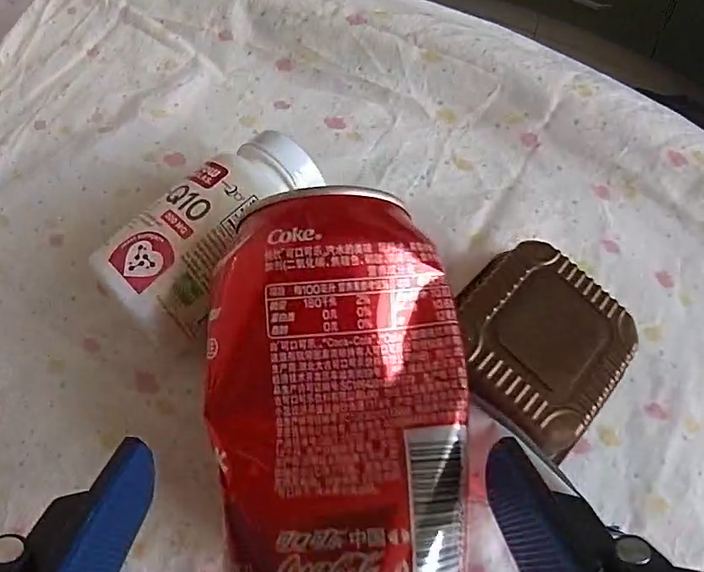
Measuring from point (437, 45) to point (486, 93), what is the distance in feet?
0.110

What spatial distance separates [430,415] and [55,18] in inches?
13.30

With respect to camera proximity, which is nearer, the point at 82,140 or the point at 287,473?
the point at 287,473

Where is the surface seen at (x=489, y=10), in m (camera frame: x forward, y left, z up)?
(1.292, -0.401, 0.787)

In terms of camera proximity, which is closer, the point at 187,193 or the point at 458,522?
the point at 458,522

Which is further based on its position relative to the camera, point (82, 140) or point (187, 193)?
point (82, 140)

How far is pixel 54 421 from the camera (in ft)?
0.567

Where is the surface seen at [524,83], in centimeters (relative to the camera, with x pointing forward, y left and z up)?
(21.8, -8.0, 9.4)

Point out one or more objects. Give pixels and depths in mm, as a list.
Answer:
- brown plastic tray [547,338]: 157 mm
- dented red Coke can [336,410]: 116 mm

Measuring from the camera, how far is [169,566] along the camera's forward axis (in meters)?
0.151

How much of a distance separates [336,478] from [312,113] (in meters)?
0.177

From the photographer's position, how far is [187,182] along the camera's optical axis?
16.6 cm

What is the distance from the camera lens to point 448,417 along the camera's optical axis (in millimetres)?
117

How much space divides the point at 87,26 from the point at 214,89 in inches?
4.64

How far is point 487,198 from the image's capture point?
212 millimetres

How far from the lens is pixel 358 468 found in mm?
110

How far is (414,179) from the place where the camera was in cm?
21.6

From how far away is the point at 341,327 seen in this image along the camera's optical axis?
120 millimetres
